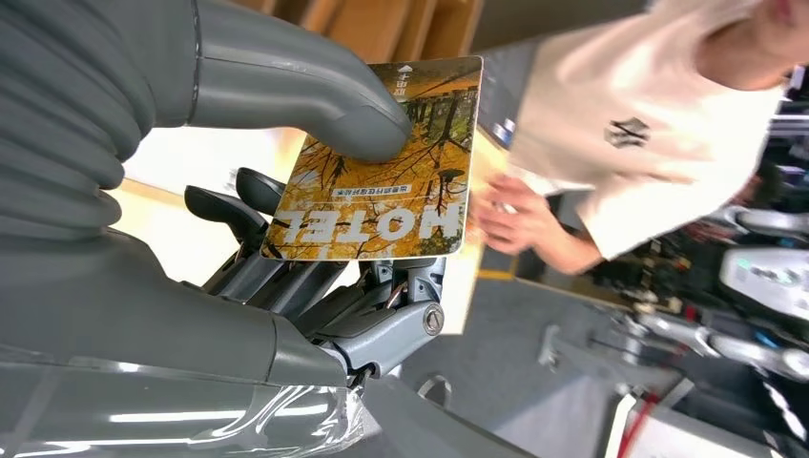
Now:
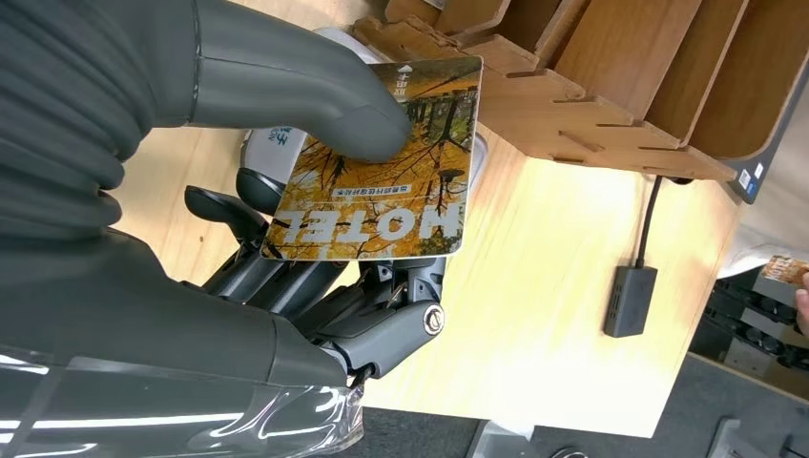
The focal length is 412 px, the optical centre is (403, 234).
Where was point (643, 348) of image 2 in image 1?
[464, 274]
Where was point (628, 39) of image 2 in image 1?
[387, 43]
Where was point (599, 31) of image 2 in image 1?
[368, 35]
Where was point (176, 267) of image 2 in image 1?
hidden
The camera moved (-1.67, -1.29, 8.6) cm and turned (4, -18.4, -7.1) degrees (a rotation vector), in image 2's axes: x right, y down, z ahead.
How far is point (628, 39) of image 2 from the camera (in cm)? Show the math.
Same point in image 1: (387, 43)
Lens distortion: small
Corrected for the turn = (387, 43) rotated by (-4, 18.4, 7.1) degrees = (544, 77)
Shift in x = 544 - 628 = -84 px
Pixels from centre = 544 - 403 = 141 px
Depth = (focal length · move right - pixels from centre · move ahead) / shift = (412 · (-1.67) - 141 · 8.6) / (-84) = (-688.04 - 1212.6) / (-84) = -1900.64 / (-84) = 22.6 cm
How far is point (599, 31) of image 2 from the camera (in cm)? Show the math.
Same point in image 1: (368, 35)
Lens distortion: small
Corrected for the turn = (368, 35) rotated by (-4, 18.4, 7.1) degrees = (525, 69)
Shift in x = 525 - 599 = -74 px
Pixels from centre = 525 - 403 = 122 px
Depth = (focal length · move right - pixels from centre · move ahead) / shift = (412 · (-1.67) - 122 · 8.6) / (-74) = (-688.04 - 1049.2) / (-74) = -1737.24 / (-74) = 23.5 cm
